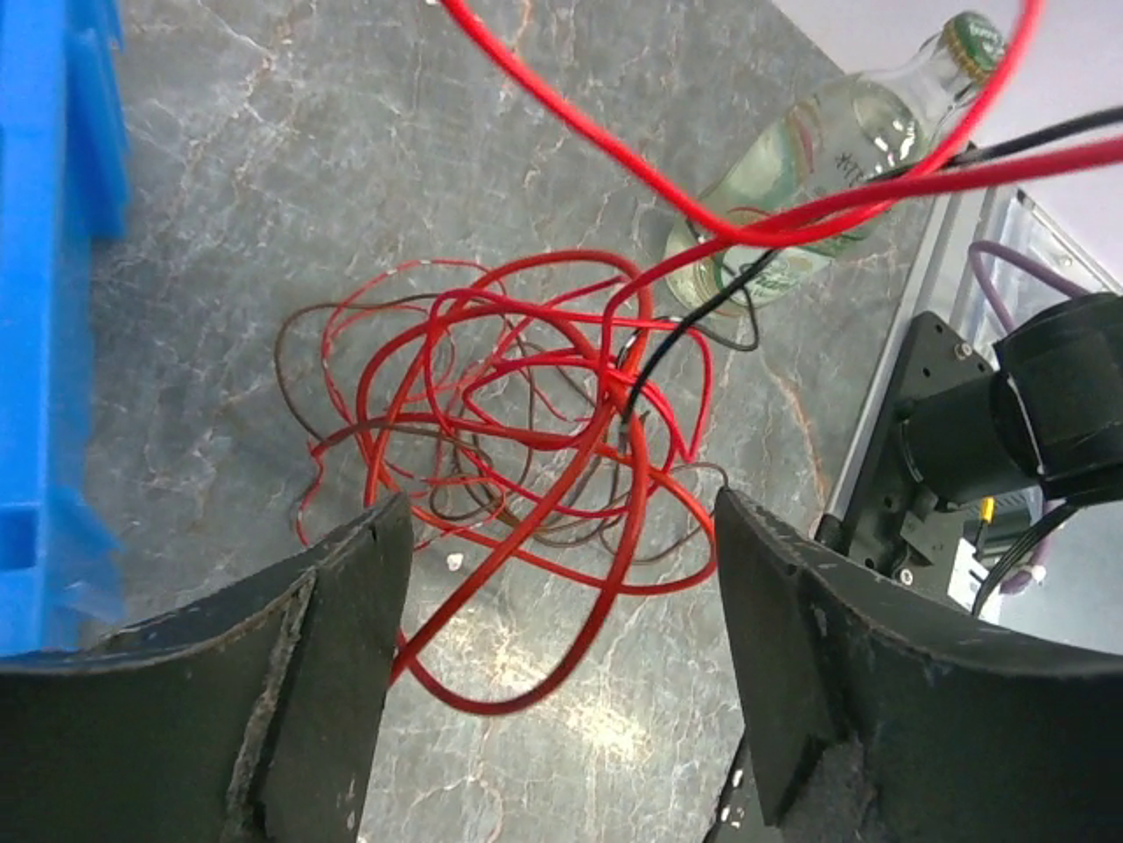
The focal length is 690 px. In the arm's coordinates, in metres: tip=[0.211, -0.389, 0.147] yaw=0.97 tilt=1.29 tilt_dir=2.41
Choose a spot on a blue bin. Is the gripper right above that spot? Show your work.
Blue bin: pixel (48, 434)
Spot straight below the gripper: (426, 598)
Gap right in the image ≈ -0.100 m
Gap up in the image ≈ 0.011 m
Image right, in the arm's axes = (cos(yaw), sin(yaw)) = (cos(0.97), sin(0.97)) = (0.565, 0.825)
Image up, in the arm's axes = (-sin(yaw), cos(yaw)) = (-0.825, 0.565)
Move = gap right × image right + gap up × image up = -0.100 × (0.565, 0.825) + 0.011 × (-0.825, 0.565) = (-0.066, -0.076) m
Goal = tip + move = (0.211, -0.389) + (-0.066, -0.076) = (0.145, -0.465) m
Distance to move = √((-0.066)² + (-0.076)²) = 0.101 m
Lined up (within 0.02 m)? 0.101 ≥ 0.02, so no
